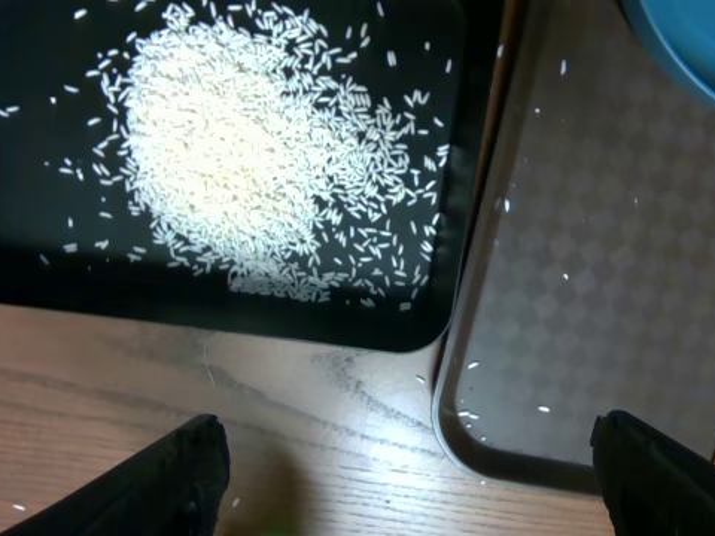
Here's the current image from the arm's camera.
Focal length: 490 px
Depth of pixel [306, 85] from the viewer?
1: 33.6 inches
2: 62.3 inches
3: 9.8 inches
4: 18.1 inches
3

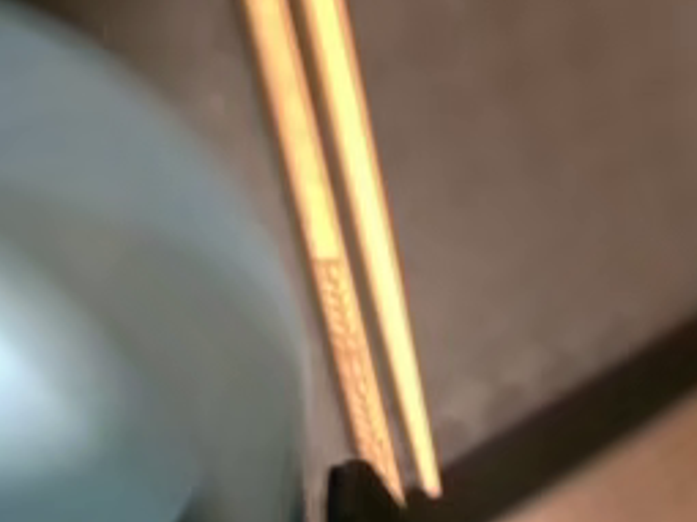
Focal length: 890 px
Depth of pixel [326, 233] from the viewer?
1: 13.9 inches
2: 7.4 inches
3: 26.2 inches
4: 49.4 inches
2

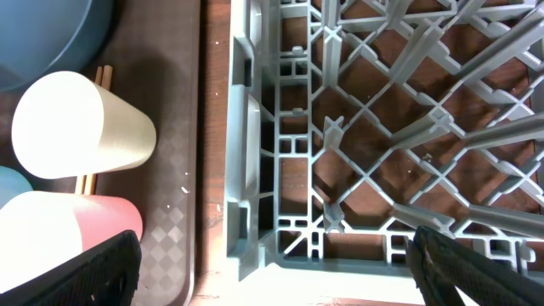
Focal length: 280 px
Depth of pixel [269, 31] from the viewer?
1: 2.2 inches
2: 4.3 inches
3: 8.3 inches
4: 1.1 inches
3

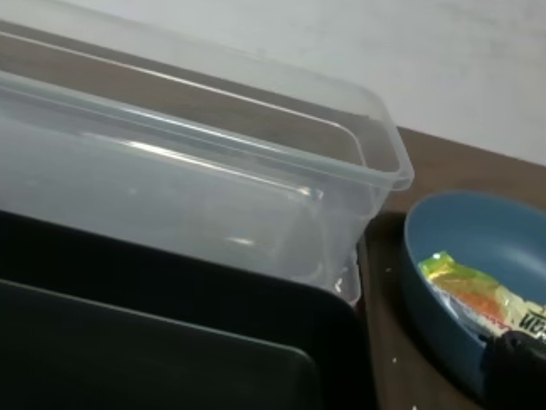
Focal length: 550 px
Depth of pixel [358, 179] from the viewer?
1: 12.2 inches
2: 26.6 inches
1

